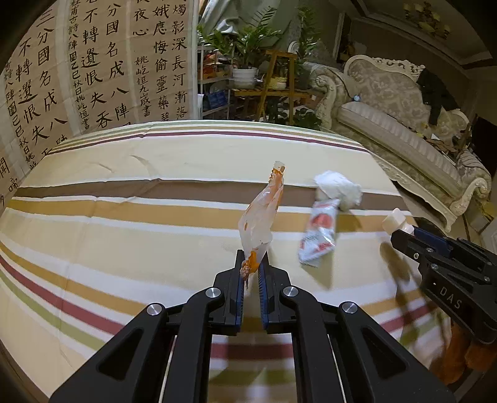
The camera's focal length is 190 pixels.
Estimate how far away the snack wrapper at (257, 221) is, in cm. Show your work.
Physical span ≈ 1.8 cm
Endpoints: (241, 218), (271, 225)
Span in pixels = sqrt((271 - 241)^2 + (225 - 218)^2) = 31 px
Distance = focal length * physical span / span in pixels = 190 * 1.8 / 31 = 11.0 cm
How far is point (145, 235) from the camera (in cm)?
15.4
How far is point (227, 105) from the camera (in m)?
1.319
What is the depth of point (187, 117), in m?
0.915
